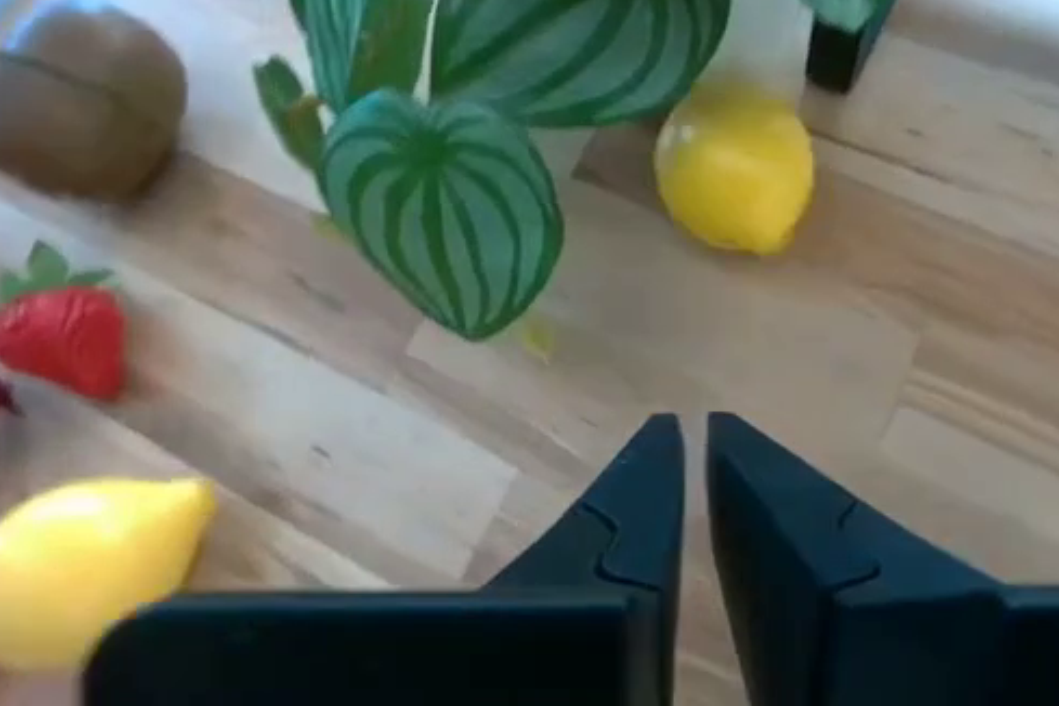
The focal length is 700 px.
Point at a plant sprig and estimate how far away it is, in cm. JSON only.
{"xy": [497, 57], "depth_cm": 16.3}
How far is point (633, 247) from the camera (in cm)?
21.8
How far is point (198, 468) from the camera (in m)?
0.210
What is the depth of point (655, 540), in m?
0.066
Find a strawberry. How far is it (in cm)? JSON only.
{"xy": [66, 334], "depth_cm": 20.5}
